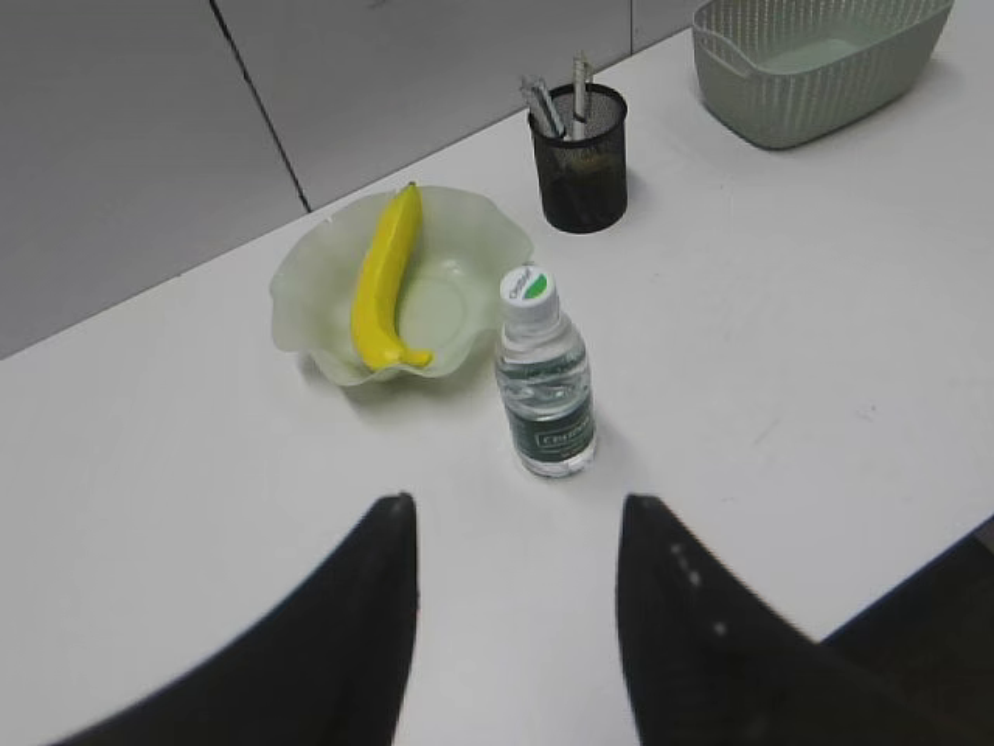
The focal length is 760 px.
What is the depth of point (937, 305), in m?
0.581
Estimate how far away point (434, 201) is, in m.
0.674
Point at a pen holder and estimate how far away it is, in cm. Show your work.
Pixel: (581, 171)
Edge pixels: (536, 158), (625, 158)
Span in pixels = 625 - 536 = 89 px
Actual span ~ 7.5 cm
Distance = focal length * actual span / span in pixels = 760 * 7.5 / 89 = 64.0 cm
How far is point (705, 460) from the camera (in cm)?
53.2
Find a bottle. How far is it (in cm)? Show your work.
Pixel: (544, 372)
Edge pixels: (497, 380), (587, 362)
Span in pixels = sqrt((587 - 497)**2 + (380 - 362)**2) = 92 px
Actual span ~ 5.6 cm
Distance = focal length * actual span / span in pixels = 760 * 5.6 / 92 = 46.3 cm
